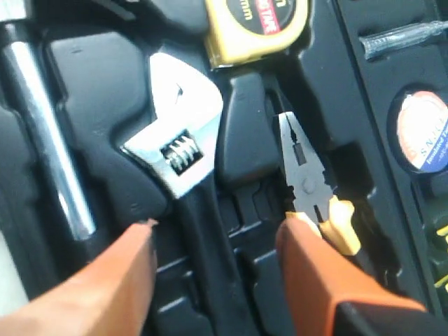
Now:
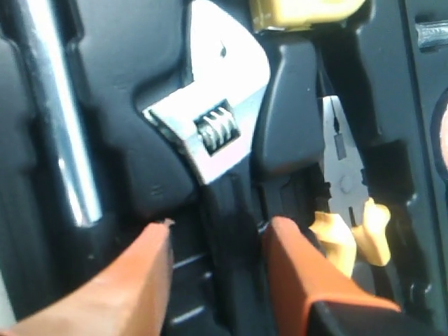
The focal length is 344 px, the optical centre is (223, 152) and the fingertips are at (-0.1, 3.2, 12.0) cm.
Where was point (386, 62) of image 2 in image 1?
[330, 76]
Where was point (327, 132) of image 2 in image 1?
[285, 143]
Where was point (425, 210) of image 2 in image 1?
[387, 200]
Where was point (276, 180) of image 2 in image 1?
[247, 188]
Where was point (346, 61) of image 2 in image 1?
[297, 80]
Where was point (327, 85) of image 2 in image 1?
[286, 100]
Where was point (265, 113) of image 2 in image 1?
[223, 135]
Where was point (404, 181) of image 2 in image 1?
[365, 177]
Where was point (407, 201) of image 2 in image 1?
[368, 195]
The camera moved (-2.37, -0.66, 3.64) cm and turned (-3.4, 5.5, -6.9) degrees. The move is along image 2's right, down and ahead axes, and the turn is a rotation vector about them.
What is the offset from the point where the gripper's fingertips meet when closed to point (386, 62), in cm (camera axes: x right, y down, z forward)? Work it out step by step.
Same point in image 1: (330, 76)
Lens distortion: small
With the camera's turn undone = (330, 76) rotated by (3.4, -5.5, 6.9) degrees = (305, 68)
Shift in x = 305 - 386 = -81 px
Pixels from centre = 305 - 223 = 82 px
Depth = (focal length · move right - pixels from centre · move ahead) / shift = (344 · (-2.37) - 82 · 3.64) / (-81) = (-815.28 - 298.48) / (-81) = -1113.76 / (-81) = 13.8 cm
Right of the camera = (x - centre x) · depth / focal length = (386 - 223) · 13.8 / 344 = 6.5 cm
Down from the camera = (y - centre y) · depth / focal length = (62 - 152) · 13.8 / 344 = -3.6 cm
From the fingertips = (right, down, depth) - fingertips = (6.5, -3.6, 13.8) - (-0.1, 3.2, 12.0) = (6.6, -6.8, 1.8) cm
Would the fingertips close on that exact spot? no
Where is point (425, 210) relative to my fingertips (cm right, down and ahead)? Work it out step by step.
Same point in image 1: (387, 200)
Lens distortion: small
With the camera's turn undone = (387, 200) rotated by (3.4, -5.5, 6.9) degrees = (342, 194)
Shift in x = 342 - 425 = -83 px
Pixels from centre = 342 - 223 = 119 px
Depth = (focal length · move right - pixels from centre · move ahead) / shift = (344 · (-2.37) - 119 · 3.64) / (-83) = (-815.28 - 433.16) / (-83) = -1248.44 / (-83) = 15.0 cm
Right of the camera = (x - centre x) · depth / focal length = (425 - 223) · 15.0 / 344 = 8.8 cm
Down from the camera = (y - centre y) · depth / focal length = (210 - 152) · 15.0 / 344 = 2.5 cm
From the fingertips = (right, down, depth) - fingertips = (8.8, 2.5, 15.0) - (-0.1, 3.2, 12.0) = (8.9, -0.7, 3.0) cm
Would the fingertips close on that exact spot? no
